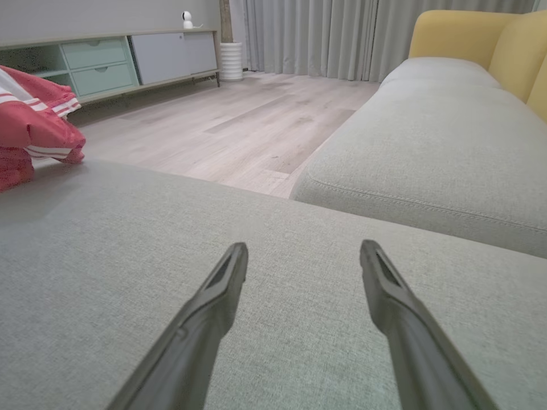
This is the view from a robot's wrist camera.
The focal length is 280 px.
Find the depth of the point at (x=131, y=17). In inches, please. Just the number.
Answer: 93.8
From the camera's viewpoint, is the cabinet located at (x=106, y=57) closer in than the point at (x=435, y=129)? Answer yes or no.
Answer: No
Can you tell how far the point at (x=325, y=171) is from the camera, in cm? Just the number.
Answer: 49.1
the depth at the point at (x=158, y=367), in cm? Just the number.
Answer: 5.9
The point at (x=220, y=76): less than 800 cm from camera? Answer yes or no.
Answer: Yes
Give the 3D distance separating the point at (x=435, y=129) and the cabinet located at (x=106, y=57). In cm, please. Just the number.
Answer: 211.9
